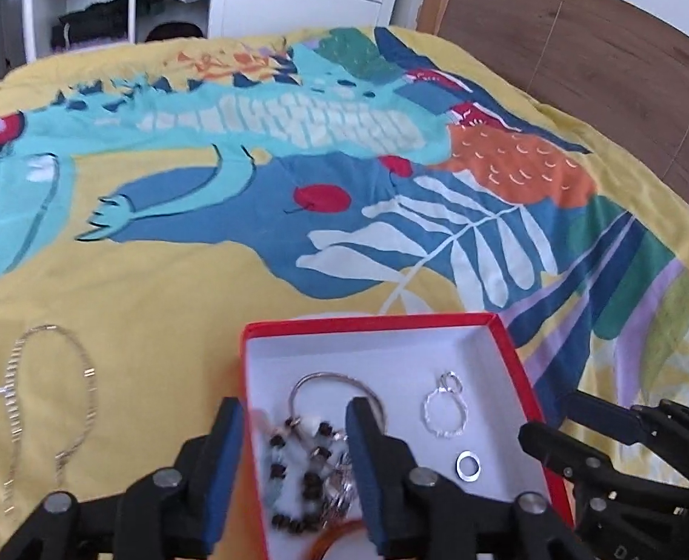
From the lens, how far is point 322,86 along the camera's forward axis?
2.222ft

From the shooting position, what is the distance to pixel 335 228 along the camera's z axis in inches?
14.32

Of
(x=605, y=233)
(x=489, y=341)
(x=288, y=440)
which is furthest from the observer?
(x=605, y=233)

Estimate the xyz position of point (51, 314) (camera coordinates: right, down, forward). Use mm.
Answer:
(-227, 23, 225)

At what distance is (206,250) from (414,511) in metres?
0.276

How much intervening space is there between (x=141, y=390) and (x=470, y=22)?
1306mm

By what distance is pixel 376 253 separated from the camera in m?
0.345

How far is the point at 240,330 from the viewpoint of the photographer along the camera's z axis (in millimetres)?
260

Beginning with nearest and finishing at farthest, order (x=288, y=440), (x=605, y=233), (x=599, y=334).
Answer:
1. (x=288, y=440)
2. (x=599, y=334)
3. (x=605, y=233)

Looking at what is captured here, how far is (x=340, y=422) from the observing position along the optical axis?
0.768 ft

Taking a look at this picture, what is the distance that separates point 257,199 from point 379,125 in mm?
311

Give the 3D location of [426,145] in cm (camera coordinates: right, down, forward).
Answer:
(13.4, -21.4, 55.7)

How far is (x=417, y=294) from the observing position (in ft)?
1.073

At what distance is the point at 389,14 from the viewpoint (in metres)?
1.289

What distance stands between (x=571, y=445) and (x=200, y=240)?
309mm

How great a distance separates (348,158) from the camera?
1.512 feet

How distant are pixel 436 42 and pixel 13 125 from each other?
3.071 ft

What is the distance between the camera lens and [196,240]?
1.008ft

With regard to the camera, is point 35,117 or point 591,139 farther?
point 591,139

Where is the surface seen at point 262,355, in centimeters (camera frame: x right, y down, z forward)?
(-5.6, 5.2, 24.8)

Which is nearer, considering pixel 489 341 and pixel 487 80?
pixel 489 341

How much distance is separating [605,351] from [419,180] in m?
0.312

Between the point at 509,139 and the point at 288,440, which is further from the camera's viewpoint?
the point at 509,139
